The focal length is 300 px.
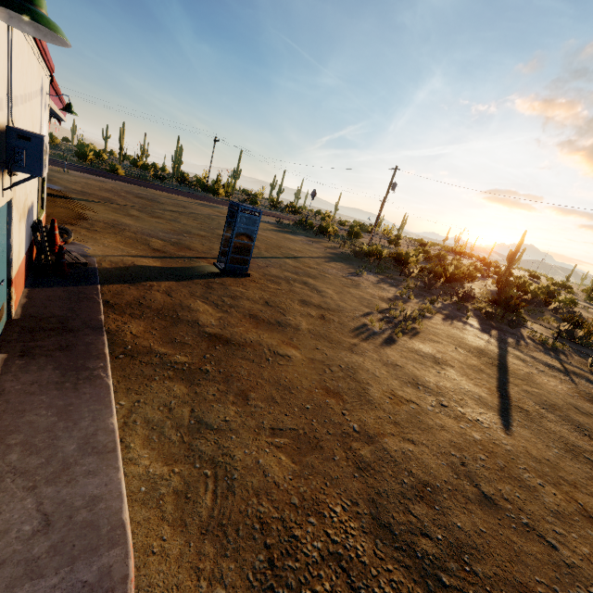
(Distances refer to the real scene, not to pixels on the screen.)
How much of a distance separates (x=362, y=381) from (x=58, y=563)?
18.3 ft

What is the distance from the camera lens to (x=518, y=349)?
1345 centimetres

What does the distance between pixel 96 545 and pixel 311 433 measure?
117 inches

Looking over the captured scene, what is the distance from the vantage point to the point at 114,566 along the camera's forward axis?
259cm

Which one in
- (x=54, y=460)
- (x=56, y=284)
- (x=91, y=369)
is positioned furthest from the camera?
(x=56, y=284)

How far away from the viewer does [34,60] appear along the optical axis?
589 centimetres

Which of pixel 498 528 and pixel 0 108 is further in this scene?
pixel 498 528

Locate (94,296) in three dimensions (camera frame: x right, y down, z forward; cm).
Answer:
(-477, 1, 702)

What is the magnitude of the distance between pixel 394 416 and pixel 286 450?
2611 millimetres

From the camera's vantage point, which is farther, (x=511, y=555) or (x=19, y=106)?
(x=19, y=106)

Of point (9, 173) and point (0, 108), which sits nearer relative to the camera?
point (0, 108)

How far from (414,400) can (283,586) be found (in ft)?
15.9

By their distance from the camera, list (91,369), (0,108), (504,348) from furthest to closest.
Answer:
(504,348)
(91,369)
(0,108)

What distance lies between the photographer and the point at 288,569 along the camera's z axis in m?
2.93

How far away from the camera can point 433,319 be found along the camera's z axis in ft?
47.0

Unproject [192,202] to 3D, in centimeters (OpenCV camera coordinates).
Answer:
(-1048, -945, 2980)

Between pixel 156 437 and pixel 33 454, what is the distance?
125cm

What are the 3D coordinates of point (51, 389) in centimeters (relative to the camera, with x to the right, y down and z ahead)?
(-344, 131, 416)

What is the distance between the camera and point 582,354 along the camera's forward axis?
1612 cm

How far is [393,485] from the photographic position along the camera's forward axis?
4250 mm

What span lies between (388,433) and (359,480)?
1408 millimetres

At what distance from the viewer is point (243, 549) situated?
3.00 meters

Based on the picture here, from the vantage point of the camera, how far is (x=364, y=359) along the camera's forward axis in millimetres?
7988
